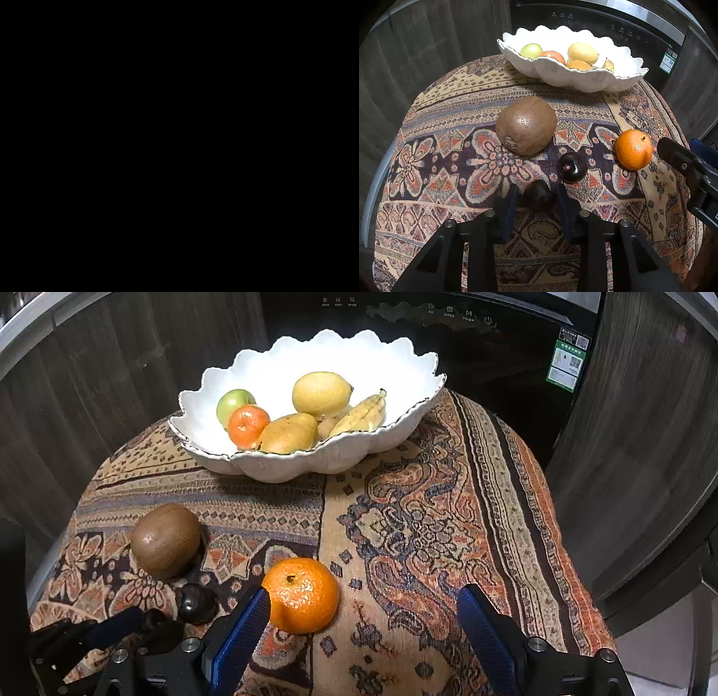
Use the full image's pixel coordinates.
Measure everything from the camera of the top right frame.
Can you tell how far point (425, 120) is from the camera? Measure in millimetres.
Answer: Along the camera's viewing axis, point (425, 120) is 177 millimetres out.
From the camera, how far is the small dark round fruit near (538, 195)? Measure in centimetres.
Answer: Seen from the camera, the small dark round fruit near (538, 195) lies at a depth of 10.7 centimetres.
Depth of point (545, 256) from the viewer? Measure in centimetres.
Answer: The range from the camera to point (545, 256) is 9.6 centimetres.
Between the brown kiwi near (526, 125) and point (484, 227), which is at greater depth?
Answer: Seen from the camera, of the brown kiwi near (526, 125) and point (484, 227) the further one is the brown kiwi near (526, 125).
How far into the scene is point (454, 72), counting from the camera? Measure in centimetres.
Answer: Point (454, 72) is at a depth of 25.8 centimetres.
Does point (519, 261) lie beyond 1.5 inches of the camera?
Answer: Yes.
